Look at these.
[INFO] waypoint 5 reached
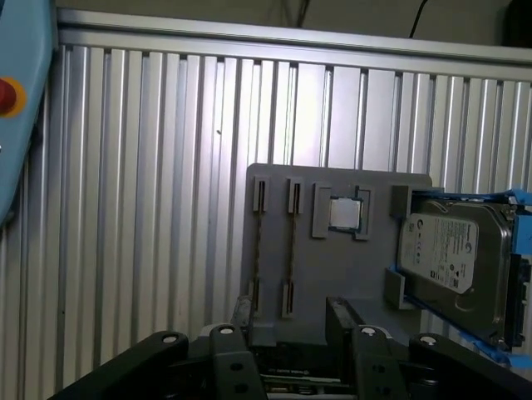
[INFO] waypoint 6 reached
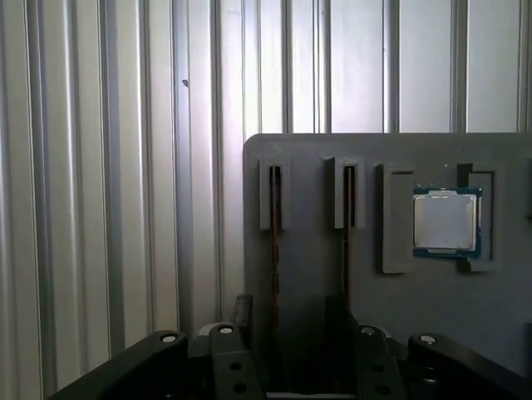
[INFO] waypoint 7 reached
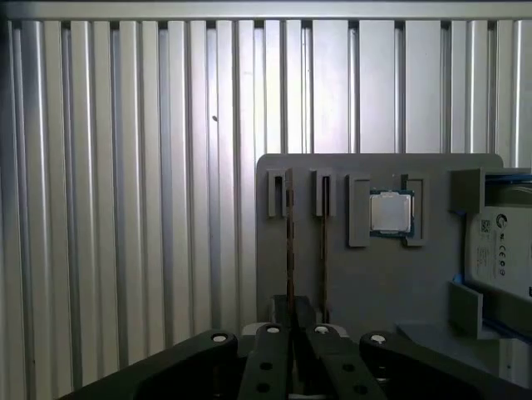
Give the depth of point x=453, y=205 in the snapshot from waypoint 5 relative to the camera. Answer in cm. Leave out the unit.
27
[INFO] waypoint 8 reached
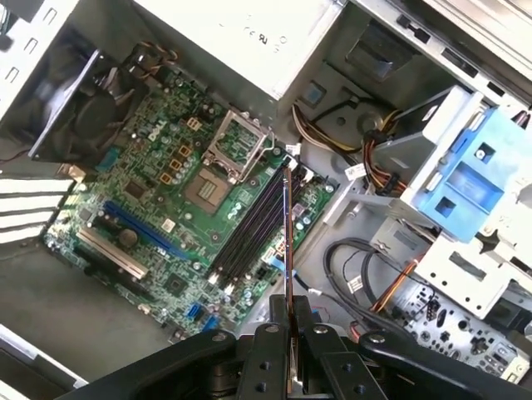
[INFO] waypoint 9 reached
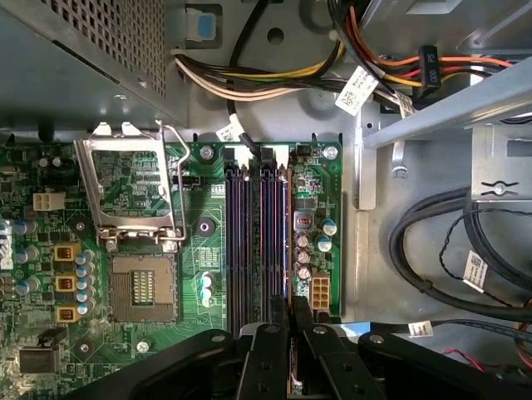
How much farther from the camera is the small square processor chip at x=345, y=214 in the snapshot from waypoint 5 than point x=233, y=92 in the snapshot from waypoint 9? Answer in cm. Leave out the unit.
17
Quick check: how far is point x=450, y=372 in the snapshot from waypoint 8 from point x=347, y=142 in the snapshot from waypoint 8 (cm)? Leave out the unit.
31
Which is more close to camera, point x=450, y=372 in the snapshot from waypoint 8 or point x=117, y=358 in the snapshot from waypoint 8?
point x=450, y=372 in the snapshot from waypoint 8
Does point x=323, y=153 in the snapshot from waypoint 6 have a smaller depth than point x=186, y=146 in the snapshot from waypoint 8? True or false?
True.
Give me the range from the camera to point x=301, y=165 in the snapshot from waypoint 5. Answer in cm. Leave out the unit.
36
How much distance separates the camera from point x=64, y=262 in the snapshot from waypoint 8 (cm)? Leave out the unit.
37
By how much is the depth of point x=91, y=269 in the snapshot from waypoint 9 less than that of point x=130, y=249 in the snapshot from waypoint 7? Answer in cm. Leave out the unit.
8
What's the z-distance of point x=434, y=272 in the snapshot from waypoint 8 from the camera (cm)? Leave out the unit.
23
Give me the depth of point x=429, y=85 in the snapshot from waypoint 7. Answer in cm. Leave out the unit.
27
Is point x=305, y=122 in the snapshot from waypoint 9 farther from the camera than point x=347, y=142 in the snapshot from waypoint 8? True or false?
False.
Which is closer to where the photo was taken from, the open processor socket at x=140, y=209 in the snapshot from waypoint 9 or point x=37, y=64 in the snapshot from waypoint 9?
point x=37, y=64 in the snapshot from waypoint 9
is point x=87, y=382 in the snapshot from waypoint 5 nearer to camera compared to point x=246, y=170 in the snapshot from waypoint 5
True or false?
True.
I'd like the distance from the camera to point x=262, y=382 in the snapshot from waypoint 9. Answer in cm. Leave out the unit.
8
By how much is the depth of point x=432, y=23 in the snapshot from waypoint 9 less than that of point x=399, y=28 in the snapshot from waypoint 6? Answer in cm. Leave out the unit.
4
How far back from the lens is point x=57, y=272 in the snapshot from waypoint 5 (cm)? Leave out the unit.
36
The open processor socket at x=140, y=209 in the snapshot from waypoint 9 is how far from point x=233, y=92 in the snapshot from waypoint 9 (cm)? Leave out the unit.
9
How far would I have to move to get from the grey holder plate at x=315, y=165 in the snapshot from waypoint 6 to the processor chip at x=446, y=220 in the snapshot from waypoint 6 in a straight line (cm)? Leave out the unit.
7
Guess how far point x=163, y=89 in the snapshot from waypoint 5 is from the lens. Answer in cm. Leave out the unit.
35
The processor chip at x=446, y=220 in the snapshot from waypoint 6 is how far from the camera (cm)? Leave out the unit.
17
